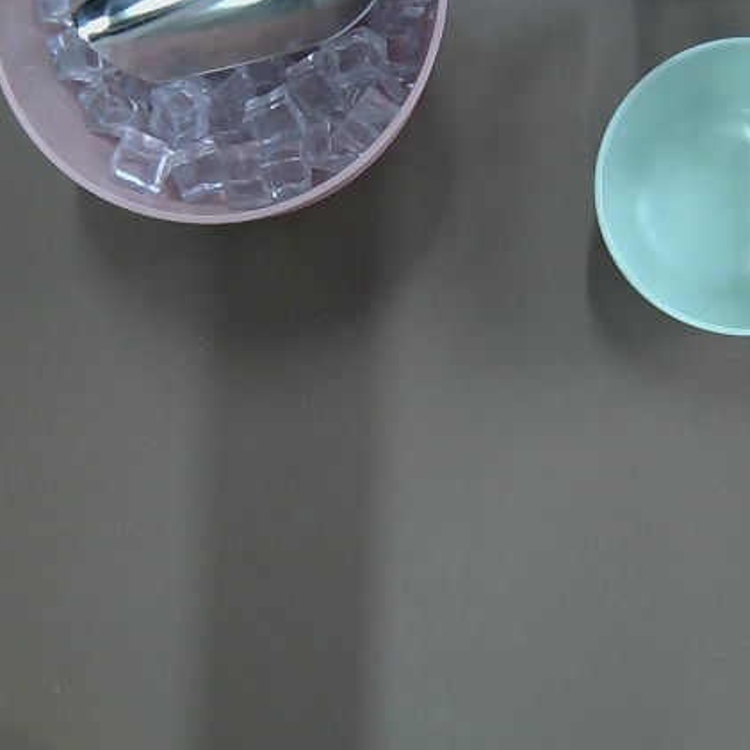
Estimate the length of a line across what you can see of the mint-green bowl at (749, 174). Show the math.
True size ≈ 13.5 cm
Edge pixels: (749, 38), (749, 334)
Size in the image = 334 − 38 = 296 px
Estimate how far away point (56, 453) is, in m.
0.442
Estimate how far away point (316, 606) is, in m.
0.430
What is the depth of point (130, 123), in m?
0.387
